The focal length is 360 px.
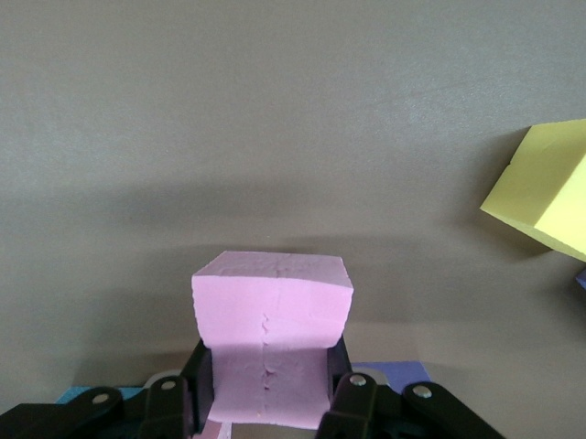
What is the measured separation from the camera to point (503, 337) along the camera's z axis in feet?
0.825

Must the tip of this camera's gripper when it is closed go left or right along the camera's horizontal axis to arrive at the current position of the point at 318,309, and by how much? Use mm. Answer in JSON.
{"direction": "right", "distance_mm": 19}

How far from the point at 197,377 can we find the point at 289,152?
151mm

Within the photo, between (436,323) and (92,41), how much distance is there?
0.298 meters

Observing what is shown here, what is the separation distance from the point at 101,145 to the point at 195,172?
0.216 feet

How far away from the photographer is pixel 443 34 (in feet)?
0.710

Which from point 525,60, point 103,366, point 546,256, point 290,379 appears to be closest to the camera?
point 290,379

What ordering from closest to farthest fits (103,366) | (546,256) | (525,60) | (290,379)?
(290,379)
(525,60)
(546,256)
(103,366)

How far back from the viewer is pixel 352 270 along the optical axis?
0.246m

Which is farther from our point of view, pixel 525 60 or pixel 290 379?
pixel 525 60

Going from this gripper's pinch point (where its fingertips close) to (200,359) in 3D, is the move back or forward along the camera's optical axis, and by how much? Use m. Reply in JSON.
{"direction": "back", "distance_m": 0.031}

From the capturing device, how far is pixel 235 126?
23.0cm

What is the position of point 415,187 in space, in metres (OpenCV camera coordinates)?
(0.079, -0.023, 0.234)

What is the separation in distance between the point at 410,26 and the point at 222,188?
156 millimetres

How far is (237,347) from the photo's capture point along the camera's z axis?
0.136 meters

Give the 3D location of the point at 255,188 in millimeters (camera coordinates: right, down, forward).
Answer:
(-26, -21, 237)

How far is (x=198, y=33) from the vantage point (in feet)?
0.725

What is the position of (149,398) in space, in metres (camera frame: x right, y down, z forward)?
(-0.044, 0.054, 0.107)

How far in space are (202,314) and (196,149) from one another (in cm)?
13.2

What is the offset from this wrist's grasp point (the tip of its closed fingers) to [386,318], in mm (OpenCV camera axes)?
(76, 10, 88)

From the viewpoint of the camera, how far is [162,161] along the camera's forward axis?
0.235 metres

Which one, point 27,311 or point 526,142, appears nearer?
point 526,142

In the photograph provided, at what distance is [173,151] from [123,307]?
118 mm

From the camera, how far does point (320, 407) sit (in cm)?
13.7

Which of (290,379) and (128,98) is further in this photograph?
(128,98)

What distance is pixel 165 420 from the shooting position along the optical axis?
0.092m

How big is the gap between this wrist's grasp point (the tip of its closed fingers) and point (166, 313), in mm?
119
